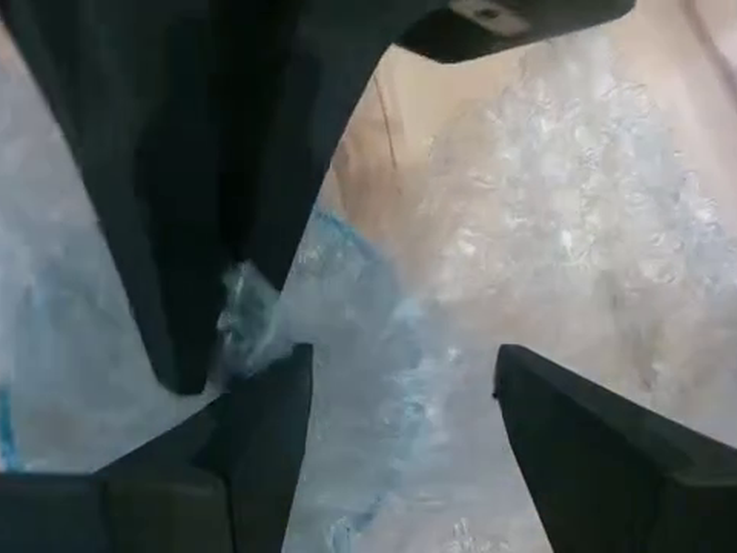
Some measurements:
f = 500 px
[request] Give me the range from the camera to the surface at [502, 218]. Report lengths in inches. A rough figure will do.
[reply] approx. 10 in
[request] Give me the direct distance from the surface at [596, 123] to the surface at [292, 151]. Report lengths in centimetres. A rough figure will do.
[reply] approx. 28 cm
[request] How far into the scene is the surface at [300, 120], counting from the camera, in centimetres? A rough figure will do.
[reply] approx. 6 cm
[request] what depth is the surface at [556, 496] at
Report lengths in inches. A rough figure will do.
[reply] approx. 3 in
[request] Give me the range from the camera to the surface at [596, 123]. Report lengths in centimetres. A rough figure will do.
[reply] approx. 29 cm
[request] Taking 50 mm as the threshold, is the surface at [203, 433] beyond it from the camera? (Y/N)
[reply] Y
